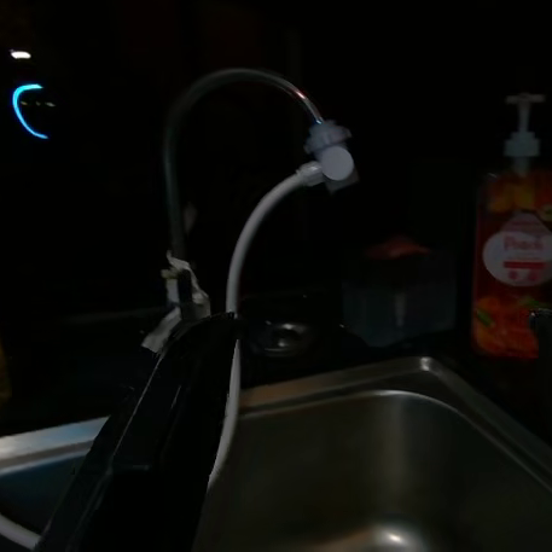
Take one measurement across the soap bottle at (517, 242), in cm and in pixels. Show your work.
Physical span ≈ 26.3 cm
Edges: (509, 356), (529, 94)
Span in the image = sqrt((529 - 509)^2 + (356 - 94)^2) = 263 px
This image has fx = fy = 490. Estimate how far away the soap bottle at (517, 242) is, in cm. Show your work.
Distance = focal length * physical span / span in the image = 490 * 26.3 / 263 = 49.0 cm
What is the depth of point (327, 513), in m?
0.524
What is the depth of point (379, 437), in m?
0.518
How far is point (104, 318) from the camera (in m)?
0.523
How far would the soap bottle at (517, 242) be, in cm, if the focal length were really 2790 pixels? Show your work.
Distance = focal length * physical span / span in the image = 2790 * 26.3 / 263 = 279.0 cm
